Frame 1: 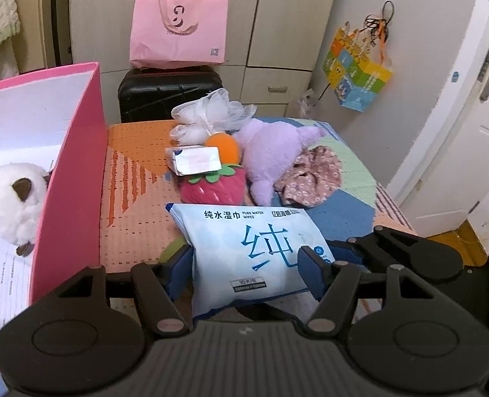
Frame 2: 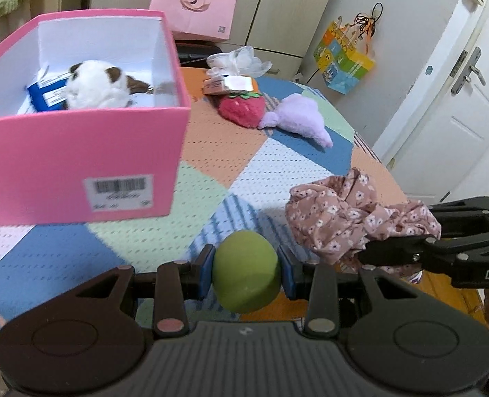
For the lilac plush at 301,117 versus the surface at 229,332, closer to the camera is the surface at 229,332.
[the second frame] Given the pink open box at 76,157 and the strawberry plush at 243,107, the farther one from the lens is the strawberry plush.
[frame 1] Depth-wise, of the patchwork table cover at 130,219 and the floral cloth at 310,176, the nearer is the patchwork table cover.
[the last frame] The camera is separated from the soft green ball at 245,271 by 12.3 centimeters.
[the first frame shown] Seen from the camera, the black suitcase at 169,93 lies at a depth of 75.1 centimeters.
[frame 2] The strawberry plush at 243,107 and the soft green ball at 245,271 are 25.5 centimeters apart.
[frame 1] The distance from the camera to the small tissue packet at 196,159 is 22.7 centimeters.
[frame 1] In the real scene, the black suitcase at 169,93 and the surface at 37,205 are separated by 68.1 centimeters, point to point.
